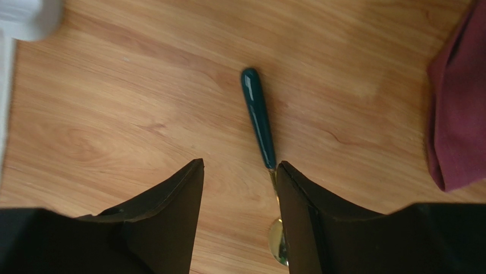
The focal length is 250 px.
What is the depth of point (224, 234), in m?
0.246
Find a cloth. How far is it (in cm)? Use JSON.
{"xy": [456, 136], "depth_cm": 19.3}
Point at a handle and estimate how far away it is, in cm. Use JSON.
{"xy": [250, 78], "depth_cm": 19.0}
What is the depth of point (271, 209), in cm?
23.5
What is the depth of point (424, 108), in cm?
20.2
